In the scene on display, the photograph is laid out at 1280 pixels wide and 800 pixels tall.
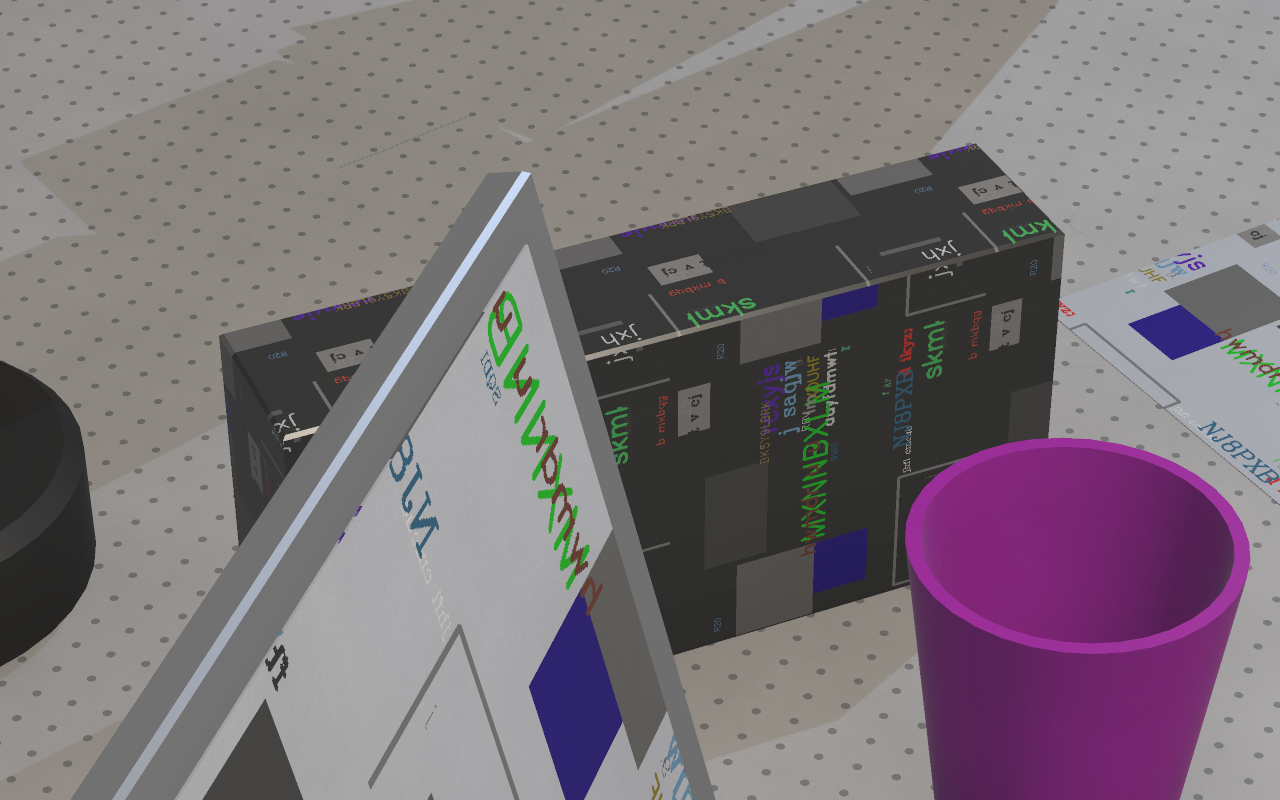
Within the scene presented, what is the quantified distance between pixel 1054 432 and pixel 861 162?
0.411ft

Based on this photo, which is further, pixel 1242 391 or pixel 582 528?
pixel 1242 391

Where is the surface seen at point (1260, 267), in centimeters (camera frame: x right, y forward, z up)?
(15.7, 88.6, 3.4)

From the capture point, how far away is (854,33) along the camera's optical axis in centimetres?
98.0

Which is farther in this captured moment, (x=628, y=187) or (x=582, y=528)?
(x=628, y=187)

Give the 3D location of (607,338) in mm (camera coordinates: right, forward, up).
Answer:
(-7, 713, 13)

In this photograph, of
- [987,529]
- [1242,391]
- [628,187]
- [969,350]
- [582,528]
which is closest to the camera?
[582,528]

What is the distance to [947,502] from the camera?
69.2 cm

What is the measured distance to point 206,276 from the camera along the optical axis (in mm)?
885

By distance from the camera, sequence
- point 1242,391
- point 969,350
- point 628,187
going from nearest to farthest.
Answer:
point 969,350, point 1242,391, point 628,187

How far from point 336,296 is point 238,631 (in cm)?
40.7

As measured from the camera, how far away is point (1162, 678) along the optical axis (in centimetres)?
65.8

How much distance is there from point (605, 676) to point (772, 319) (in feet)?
0.498

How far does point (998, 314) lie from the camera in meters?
0.749

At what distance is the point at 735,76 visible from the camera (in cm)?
96.2

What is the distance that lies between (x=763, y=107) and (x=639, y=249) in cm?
21.8

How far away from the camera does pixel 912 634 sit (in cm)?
77.2

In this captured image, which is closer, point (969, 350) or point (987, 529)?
point (987, 529)

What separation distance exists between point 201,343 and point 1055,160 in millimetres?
233

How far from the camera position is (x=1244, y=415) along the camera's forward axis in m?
0.836

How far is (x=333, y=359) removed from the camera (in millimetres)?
708

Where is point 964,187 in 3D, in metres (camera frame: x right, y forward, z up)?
(0.070, 0.758, 0.046)

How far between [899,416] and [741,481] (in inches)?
1.50
